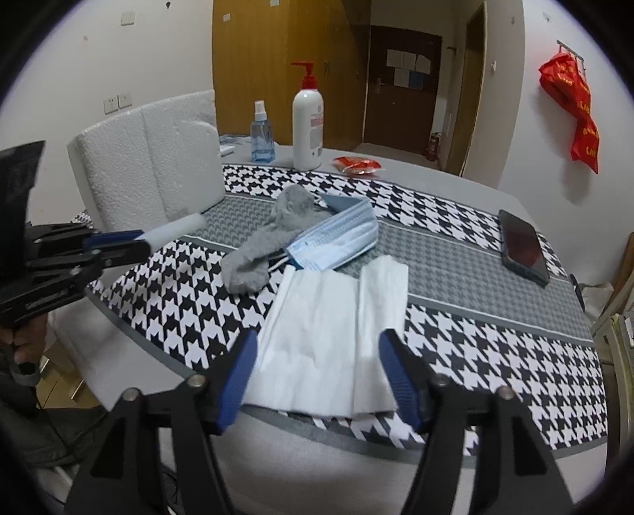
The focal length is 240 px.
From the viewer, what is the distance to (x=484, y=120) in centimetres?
115.3

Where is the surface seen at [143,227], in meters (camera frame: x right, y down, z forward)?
(-0.195, -0.047, 0.218)

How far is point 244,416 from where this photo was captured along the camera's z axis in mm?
123

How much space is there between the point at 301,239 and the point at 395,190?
0.706ft

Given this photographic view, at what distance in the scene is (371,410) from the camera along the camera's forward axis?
121 millimetres

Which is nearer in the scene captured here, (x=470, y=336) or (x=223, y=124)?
(x=470, y=336)

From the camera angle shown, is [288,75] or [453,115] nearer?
[288,75]

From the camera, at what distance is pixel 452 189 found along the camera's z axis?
1.252 ft

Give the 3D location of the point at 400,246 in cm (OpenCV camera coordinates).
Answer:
(8.8, -2.5, 24.8)

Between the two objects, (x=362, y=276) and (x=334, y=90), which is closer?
(x=362, y=276)

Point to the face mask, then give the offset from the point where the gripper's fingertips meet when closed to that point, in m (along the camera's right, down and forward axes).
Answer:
(337, 242), offset (0.017, -0.062, 0.093)

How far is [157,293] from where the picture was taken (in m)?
0.191

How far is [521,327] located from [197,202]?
394mm

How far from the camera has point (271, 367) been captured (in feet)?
0.479

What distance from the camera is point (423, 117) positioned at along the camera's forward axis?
9.342ft

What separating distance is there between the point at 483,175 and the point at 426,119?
2.388m

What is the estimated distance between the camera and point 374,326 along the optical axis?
0.521ft

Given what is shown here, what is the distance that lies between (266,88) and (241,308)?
1.533m

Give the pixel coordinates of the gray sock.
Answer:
(270, 238)

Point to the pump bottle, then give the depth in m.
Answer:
(307, 127), 0.345 m
